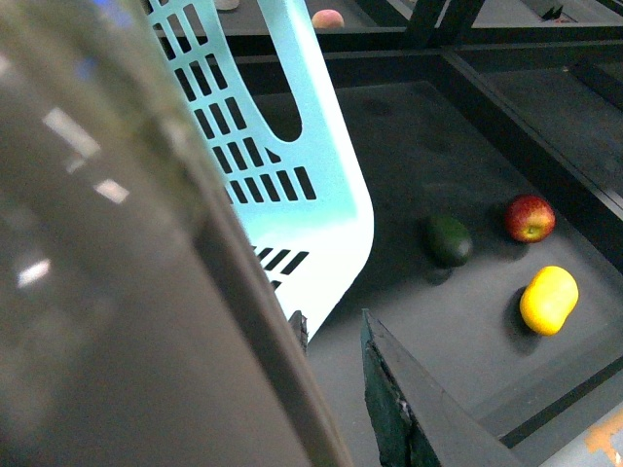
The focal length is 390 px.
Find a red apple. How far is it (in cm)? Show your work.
Pixel: (529, 216)
Edge pixels: (530, 195), (530, 242)
Apparent span = 242 - 195 = 47 px
Actual span ~ 8.0 cm
Distance = focal length * actual span / apparent span = 390 * 8.0 / 47 = 66.4 cm
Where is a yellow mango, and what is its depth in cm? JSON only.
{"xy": [548, 300], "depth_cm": 54.0}
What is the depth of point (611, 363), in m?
0.544
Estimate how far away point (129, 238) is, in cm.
13.1
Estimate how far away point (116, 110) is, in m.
0.171
